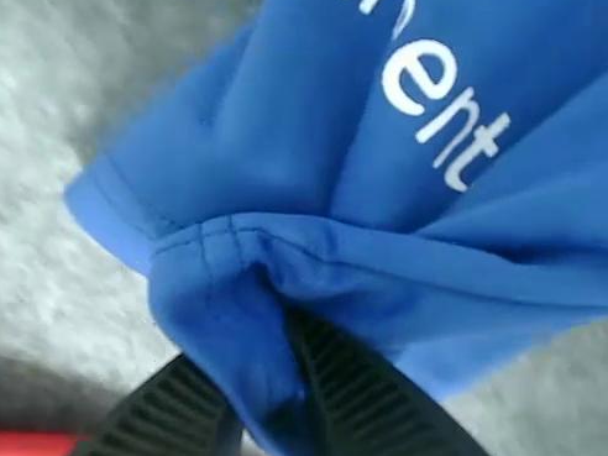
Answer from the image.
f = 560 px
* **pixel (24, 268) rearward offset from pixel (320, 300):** 2.2 cm
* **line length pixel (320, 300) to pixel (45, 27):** 8.6 cm
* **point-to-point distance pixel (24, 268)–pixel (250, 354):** 7.6 cm
